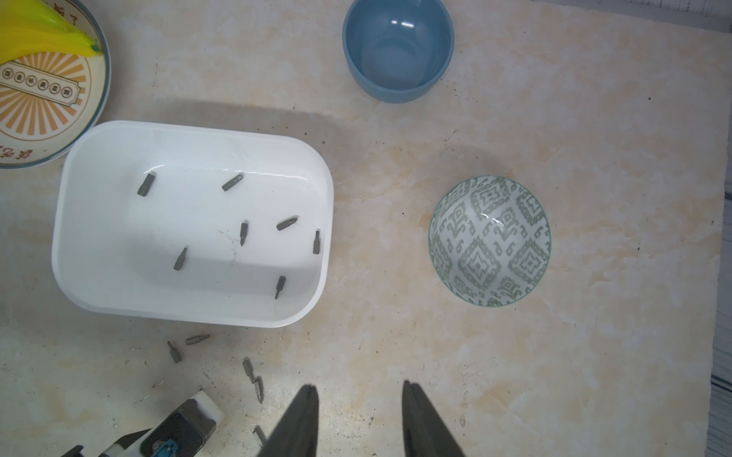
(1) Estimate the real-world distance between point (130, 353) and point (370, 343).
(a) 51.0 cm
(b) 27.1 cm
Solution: b
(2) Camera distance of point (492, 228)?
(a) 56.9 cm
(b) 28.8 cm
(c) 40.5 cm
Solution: b
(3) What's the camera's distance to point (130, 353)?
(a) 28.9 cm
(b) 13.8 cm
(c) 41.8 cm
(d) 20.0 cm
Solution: a
